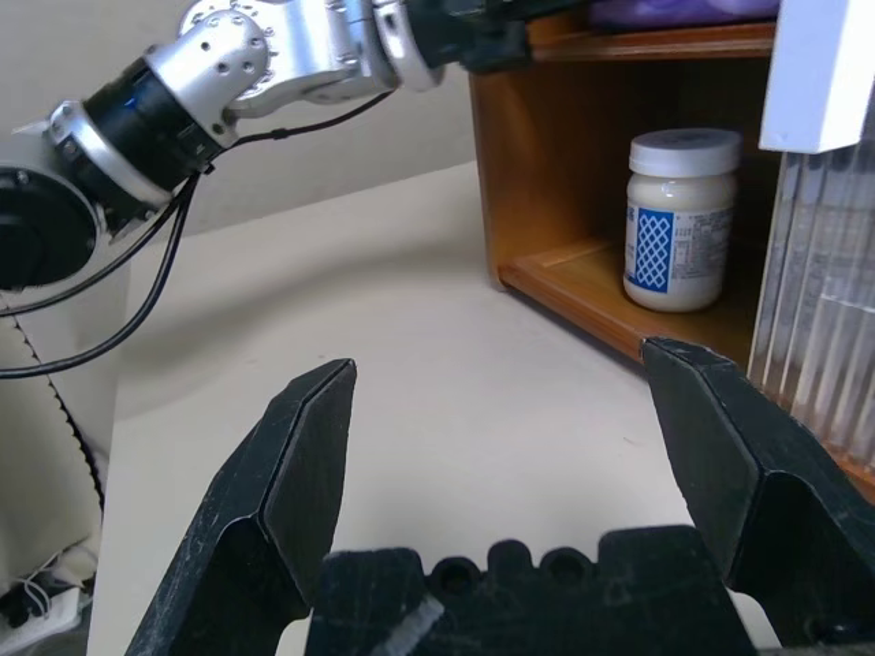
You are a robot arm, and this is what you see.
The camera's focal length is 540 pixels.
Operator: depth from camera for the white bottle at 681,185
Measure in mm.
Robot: Approximately 248 millimeters.
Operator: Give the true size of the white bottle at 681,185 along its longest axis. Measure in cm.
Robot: Approximately 9.1 centimeters.
